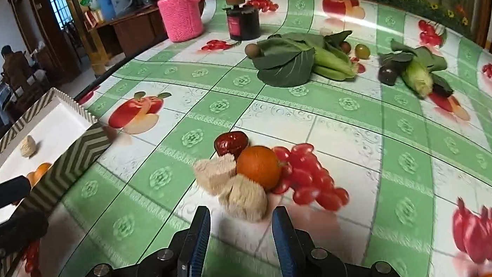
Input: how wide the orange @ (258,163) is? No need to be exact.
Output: 3 cm
